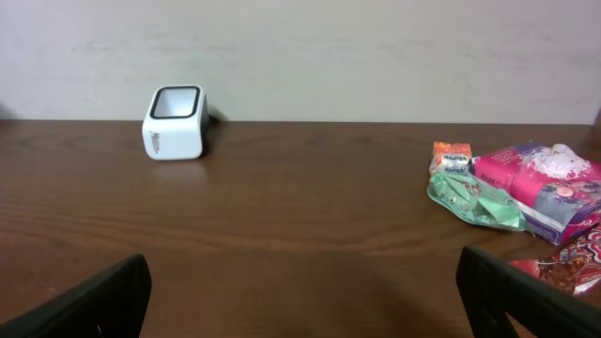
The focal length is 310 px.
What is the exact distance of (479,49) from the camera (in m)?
0.538

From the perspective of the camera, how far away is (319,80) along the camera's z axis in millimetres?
578

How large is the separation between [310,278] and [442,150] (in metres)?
0.285

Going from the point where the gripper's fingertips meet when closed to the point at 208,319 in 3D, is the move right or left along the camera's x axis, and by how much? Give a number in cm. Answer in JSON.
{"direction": "left", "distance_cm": 7.6}

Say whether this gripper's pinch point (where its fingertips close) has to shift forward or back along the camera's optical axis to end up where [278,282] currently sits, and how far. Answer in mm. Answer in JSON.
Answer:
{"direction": "forward", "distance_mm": 196}

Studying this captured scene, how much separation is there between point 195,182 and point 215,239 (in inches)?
5.00

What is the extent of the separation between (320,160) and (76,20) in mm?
506

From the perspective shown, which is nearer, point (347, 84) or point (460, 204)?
point (460, 204)

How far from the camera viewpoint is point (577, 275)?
0.274m

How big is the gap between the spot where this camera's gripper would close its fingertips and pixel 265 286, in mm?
210

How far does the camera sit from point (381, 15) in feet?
1.698

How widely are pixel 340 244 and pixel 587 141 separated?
531mm

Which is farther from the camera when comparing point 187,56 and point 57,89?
point 57,89

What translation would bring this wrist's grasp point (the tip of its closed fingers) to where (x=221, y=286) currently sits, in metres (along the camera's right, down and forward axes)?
(-0.072, 0.078, 0.193)

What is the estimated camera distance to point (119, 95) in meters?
0.610

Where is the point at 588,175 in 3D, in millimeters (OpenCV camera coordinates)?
(326, 8, 339)

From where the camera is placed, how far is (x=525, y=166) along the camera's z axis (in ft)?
1.156

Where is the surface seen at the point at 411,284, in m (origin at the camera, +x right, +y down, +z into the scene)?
(0.108, 0.111, 0.287)

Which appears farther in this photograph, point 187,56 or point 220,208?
point 187,56

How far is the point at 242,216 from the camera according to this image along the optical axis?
37.4 cm

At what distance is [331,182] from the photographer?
43.6 cm

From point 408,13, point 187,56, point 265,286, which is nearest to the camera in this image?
point 265,286

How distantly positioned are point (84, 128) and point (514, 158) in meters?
0.735

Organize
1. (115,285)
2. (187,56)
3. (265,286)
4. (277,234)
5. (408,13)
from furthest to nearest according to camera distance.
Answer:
(187,56)
(408,13)
(277,234)
(265,286)
(115,285)

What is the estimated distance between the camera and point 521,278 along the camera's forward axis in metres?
0.069

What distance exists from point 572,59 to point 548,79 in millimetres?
43

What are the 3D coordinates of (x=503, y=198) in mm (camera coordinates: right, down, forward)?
(221, 33, 324)
